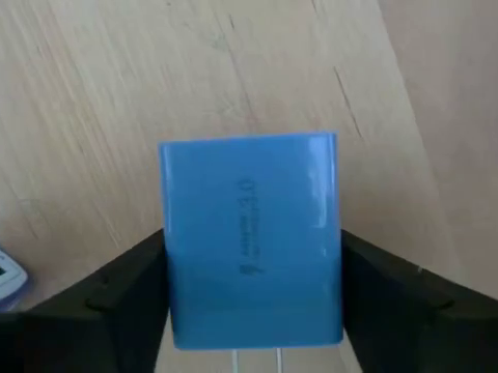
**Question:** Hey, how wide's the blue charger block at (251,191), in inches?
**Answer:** Roughly 1.7 in

